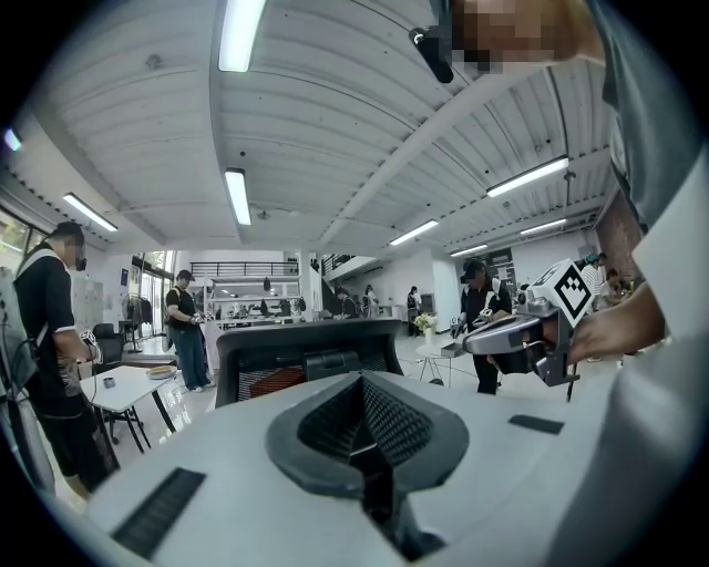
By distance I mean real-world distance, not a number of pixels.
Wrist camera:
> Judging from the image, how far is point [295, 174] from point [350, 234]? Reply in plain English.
Close to 2.07 m.
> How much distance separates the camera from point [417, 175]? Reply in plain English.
The depth is 2.04 m.
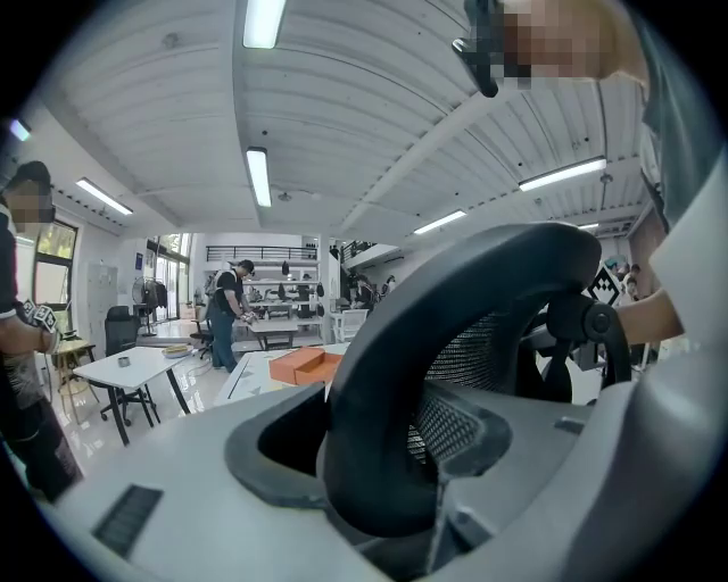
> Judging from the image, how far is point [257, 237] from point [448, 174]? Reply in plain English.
Close to 5.97 m.
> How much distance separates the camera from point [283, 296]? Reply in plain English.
The depth is 3.13 m.
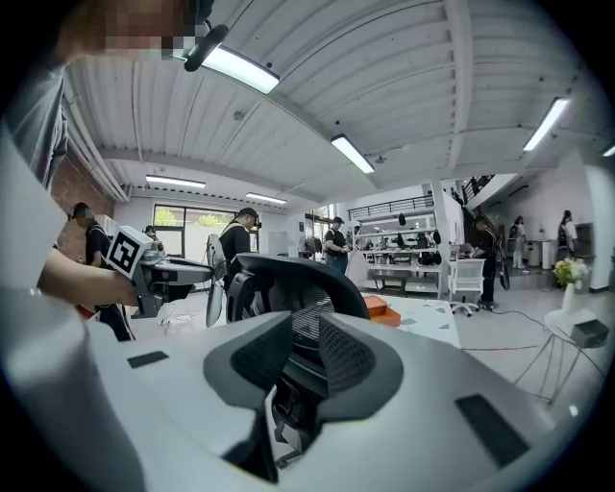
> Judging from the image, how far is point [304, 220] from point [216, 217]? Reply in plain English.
Close to 3.18 m.
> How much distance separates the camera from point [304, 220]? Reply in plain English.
The depth is 5.66 m.
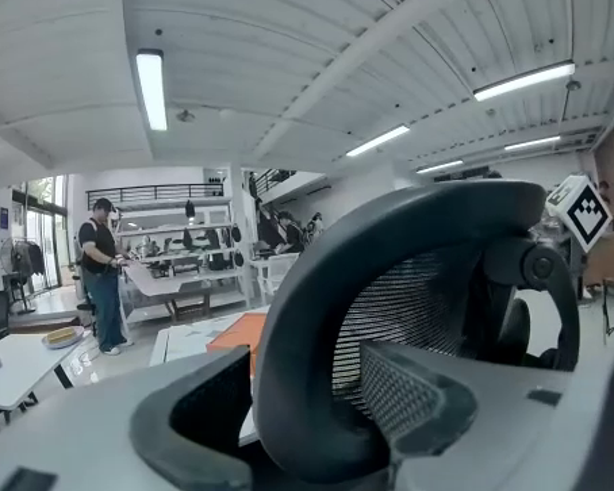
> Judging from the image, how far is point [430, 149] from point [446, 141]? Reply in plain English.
Close to 0.50 m.
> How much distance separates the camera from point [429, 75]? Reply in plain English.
The depth is 1.75 m.
